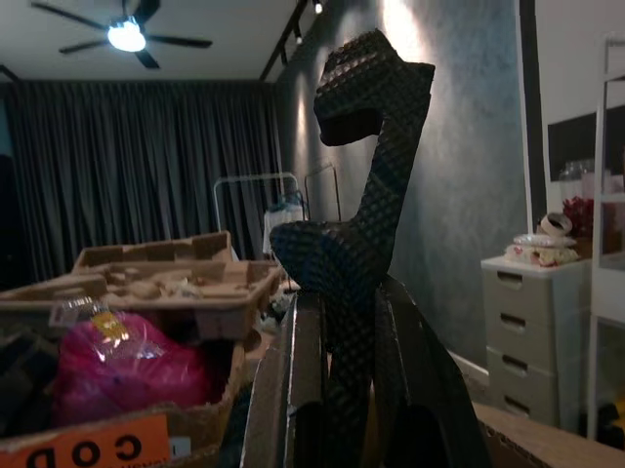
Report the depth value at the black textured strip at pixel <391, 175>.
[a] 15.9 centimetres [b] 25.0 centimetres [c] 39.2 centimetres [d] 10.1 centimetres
d
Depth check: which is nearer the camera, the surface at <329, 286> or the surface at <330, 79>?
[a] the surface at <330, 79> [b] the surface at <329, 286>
b
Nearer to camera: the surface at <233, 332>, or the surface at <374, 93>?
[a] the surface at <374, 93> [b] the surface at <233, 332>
a
